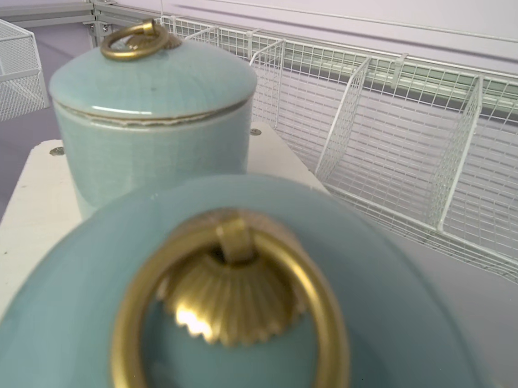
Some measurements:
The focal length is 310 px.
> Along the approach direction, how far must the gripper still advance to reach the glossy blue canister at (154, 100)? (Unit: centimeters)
The glossy blue canister at (154, 100): 3.1 cm.
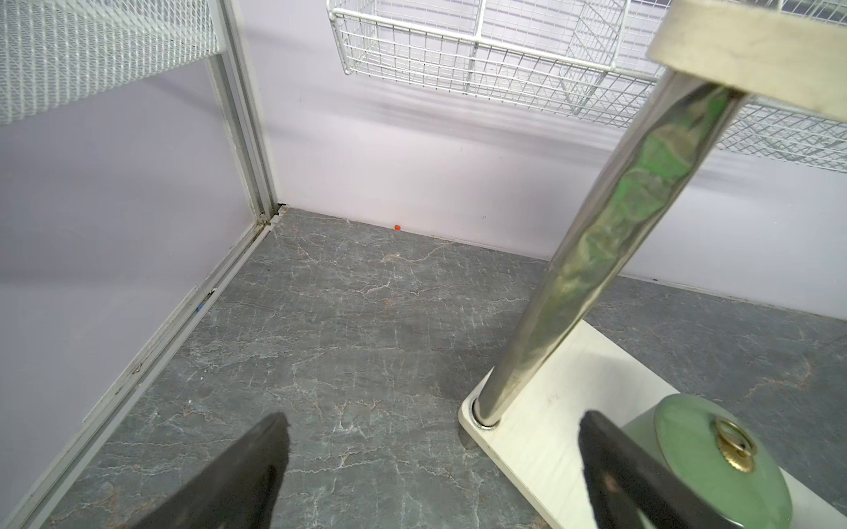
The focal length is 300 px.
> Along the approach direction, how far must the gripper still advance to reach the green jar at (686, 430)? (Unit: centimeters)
The green jar at (686, 430): 6.9 cm.
